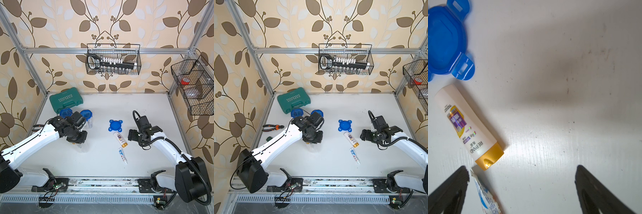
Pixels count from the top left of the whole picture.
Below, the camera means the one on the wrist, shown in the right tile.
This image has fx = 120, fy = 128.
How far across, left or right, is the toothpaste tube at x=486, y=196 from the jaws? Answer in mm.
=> left 52
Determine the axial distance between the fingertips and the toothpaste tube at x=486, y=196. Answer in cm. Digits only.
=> 4.4
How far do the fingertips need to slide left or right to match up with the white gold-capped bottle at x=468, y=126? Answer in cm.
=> left 7.1
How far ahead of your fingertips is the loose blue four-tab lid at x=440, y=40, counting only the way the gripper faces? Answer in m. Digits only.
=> 0.130
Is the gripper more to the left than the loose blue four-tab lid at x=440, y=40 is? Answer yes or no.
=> No
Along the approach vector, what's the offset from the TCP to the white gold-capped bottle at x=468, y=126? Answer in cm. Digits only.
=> 7.1
